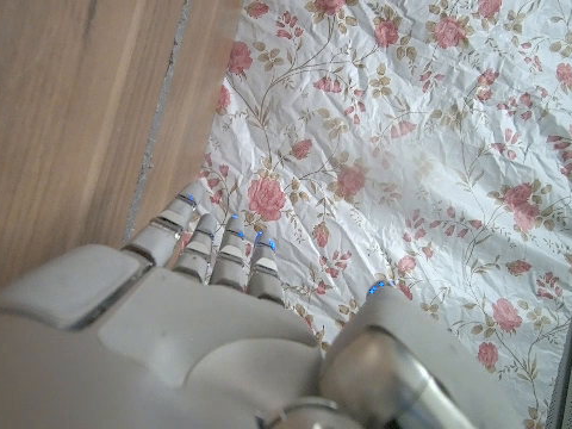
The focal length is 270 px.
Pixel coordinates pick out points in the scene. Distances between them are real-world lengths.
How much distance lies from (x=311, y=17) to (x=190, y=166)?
37.0cm

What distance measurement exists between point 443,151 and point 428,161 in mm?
37

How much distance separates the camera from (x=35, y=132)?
11.7 centimetres

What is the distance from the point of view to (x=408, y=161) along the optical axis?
569mm

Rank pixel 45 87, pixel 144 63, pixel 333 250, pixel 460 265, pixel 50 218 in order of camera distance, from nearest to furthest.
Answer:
pixel 45 87 < pixel 50 218 < pixel 144 63 < pixel 333 250 < pixel 460 265

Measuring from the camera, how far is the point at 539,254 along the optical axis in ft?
1.998

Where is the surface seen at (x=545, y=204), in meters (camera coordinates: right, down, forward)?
(0.519, -0.017, 0.611)

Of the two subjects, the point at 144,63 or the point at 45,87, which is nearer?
the point at 45,87

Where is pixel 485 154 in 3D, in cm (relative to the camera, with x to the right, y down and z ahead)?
(39.5, -11.0, 59.3)

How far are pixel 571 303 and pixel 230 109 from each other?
30.97 inches

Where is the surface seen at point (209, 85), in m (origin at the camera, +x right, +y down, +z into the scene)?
(-0.125, -0.191, 0.420)

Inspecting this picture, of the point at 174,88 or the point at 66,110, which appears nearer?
the point at 66,110

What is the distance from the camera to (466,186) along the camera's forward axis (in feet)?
1.941

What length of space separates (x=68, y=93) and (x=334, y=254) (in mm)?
476

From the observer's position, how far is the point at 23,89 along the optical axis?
0.350 ft

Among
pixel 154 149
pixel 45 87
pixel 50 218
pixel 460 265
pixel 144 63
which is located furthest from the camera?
pixel 460 265

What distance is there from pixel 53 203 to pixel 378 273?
1.738 feet

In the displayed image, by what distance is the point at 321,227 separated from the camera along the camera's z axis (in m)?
0.541

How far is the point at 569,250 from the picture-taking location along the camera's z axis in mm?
624

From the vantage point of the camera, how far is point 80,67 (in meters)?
0.138

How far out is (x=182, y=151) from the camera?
0.362 m

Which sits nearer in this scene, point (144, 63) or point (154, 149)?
point (144, 63)

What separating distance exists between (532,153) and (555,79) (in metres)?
0.143
